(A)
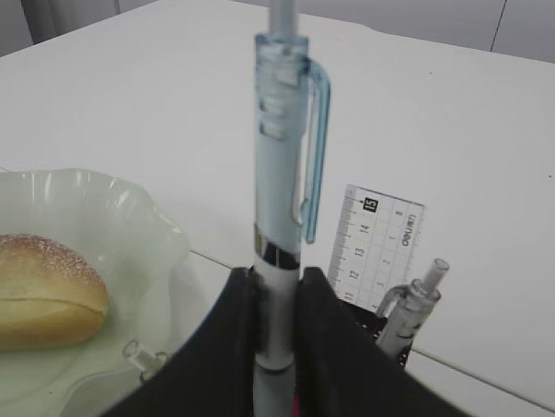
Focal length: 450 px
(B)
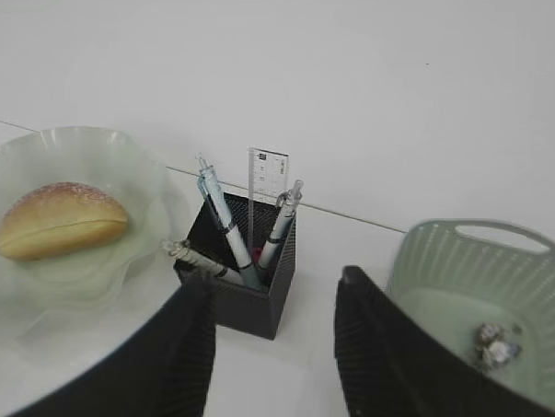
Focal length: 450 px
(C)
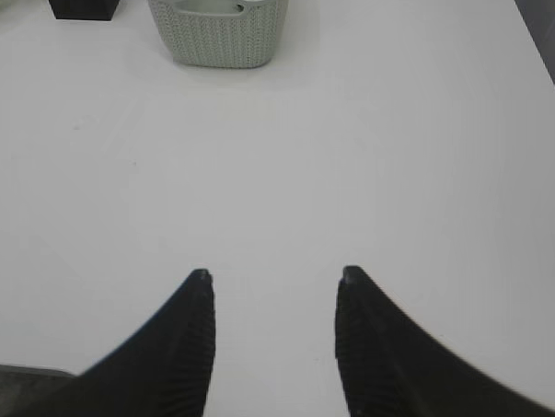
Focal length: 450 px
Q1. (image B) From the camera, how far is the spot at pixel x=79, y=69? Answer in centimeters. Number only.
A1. 60.1

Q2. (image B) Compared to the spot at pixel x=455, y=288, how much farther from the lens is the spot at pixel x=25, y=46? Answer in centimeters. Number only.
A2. 21.6

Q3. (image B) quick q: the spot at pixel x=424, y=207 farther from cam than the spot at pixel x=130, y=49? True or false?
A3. False.

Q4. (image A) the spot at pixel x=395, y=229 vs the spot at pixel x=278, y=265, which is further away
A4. spot at pixel x=395, y=229

